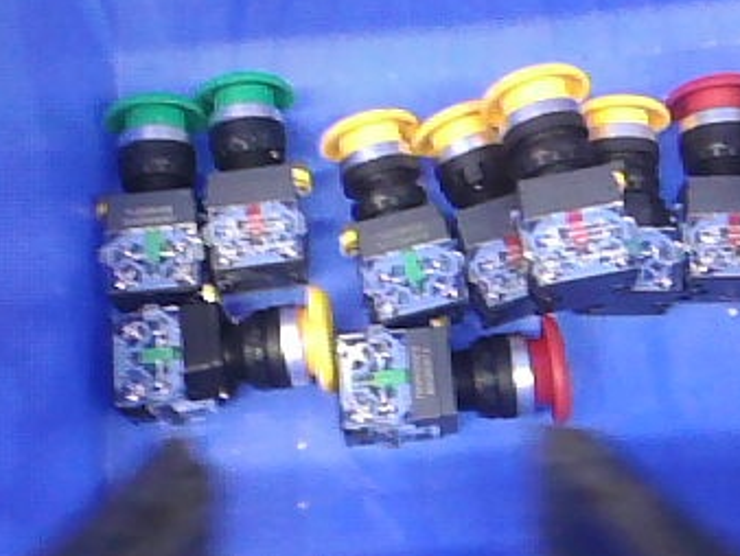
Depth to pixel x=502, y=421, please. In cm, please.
37.6
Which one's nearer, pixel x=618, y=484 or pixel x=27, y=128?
pixel x=618, y=484
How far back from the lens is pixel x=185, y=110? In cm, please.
39.1
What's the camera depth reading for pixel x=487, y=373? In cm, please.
35.6
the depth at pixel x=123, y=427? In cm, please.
37.2
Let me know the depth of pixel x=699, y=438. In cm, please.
37.2
